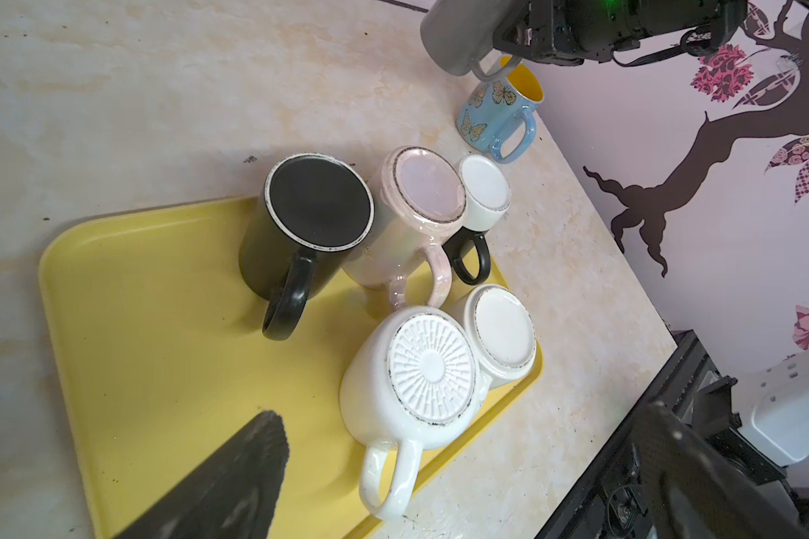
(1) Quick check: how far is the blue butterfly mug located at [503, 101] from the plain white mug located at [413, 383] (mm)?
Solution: Approximately 380 mm.
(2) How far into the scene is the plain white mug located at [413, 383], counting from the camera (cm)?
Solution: Approximately 26.3 cm.
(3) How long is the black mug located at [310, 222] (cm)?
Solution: Approximately 12.1 cm.
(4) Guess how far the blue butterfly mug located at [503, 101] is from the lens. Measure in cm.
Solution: Approximately 52.8 cm.
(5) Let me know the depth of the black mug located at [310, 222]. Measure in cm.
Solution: Approximately 26.8 cm.
